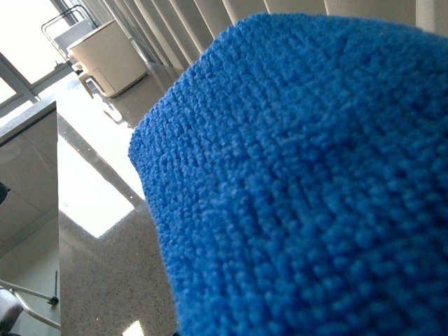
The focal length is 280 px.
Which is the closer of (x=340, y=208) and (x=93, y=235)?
(x=340, y=208)

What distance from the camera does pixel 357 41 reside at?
0.074 meters

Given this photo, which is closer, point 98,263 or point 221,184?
point 221,184

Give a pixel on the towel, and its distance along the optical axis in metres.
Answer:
[300,182], 0.063 metres

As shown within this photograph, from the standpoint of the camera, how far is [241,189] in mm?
66

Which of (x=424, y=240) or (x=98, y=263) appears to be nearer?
(x=424, y=240)

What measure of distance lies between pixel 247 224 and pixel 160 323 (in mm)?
400

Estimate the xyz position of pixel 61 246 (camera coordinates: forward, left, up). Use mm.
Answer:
(648, 382, -177)

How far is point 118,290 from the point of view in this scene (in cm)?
47.1

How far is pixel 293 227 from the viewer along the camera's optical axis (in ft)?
0.190

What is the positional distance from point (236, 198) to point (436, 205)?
3.9 cm

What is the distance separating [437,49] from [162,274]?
46.2 centimetres

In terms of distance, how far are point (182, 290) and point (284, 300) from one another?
2.4cm

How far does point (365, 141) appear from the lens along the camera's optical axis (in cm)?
6.1

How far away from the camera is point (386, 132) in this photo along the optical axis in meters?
0.061

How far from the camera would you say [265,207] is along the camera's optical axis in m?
0.062

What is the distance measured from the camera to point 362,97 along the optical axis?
65 mm

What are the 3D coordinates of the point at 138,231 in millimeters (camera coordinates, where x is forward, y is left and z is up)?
(565, 174, -122)
